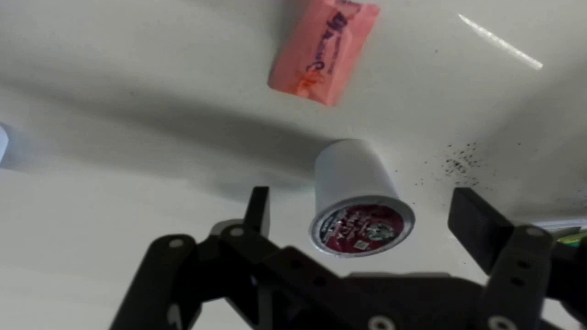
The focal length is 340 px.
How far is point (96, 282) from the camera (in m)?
0.267
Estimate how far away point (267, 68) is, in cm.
14.4
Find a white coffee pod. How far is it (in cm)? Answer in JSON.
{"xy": [351, 170], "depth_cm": 16.0}
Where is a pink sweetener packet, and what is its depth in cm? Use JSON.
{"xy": [325, 52], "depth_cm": 13.2}
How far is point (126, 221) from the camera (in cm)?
21.4
